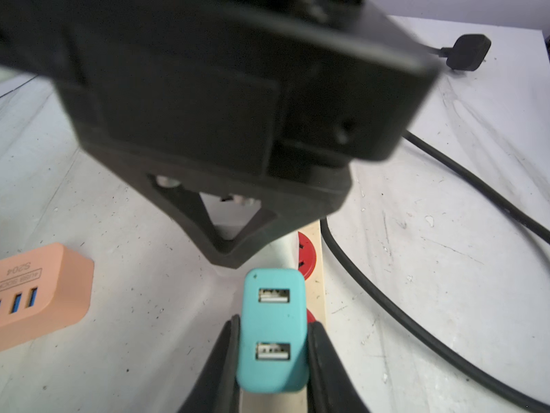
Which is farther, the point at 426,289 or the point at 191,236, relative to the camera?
the point at 426,289

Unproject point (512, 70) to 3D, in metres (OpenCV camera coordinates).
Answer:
(0.303, -0.162, 0.290)

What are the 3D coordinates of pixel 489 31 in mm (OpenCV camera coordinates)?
(330, -252, 349)

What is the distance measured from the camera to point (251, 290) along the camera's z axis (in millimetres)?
81

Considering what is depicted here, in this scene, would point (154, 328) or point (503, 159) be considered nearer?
point (154, 328)

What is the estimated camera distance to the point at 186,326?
163mm

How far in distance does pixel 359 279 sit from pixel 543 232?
0.141 metres

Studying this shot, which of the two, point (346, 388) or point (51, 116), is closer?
point (346, 388)

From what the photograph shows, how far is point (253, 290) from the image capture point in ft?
0.265

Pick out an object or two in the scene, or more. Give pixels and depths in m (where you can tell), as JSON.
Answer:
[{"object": "teal two-port USB plug", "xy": [272, 368], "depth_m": 0.068}, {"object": "black plug", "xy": [468, 52], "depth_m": 0.276}, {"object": "cream power strip", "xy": [321, 293]}]

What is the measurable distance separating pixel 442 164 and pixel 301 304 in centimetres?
21.7

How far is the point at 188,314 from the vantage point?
6.57 inches

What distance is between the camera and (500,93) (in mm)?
269

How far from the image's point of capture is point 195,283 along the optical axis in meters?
0.179

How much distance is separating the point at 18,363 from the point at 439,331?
0.280 metres

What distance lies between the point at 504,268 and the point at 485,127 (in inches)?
6.01

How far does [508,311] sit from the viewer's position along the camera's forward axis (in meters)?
0.151

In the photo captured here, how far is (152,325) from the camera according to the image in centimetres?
16.5
